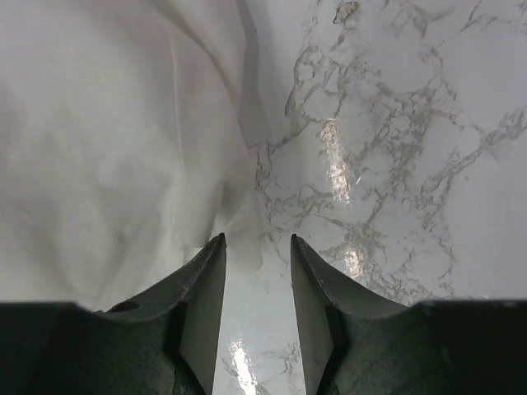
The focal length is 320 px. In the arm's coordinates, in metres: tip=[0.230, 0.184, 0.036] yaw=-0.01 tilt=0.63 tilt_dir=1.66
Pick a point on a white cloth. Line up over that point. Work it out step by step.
White cloth: at (125, 166)
Where the gripper would land: (261, 225)
Gap right in the picture: about -0.070 m
Gap up in the picture: about 0.033 m
Picture right, in the arm's axes = (cos(yaw), sin(yaw)) = (cos(-0.01), sin(-0.01)) = (1.000, -0.010)
Picture up, in the arm's axes = (-sin(yaw), cos(yaw)) = (0.010, 1.000)
Move = gap right * picture right + gap up * picture up = -0.070 * (1.000, -0.010) + 0.033 * (0.010, 1.000) = (-0.070, 0.034) m
Goal = tip + move = (0.230, 0.184) + (-0.070, 0.034) = (0.160, 0.218) m
Distance to move = sqrt((-0.070)^2 + 0.034^2) = 0.078 m
Lined up before the move (within 0.02 m)? 0.078 >= 0.02, so no
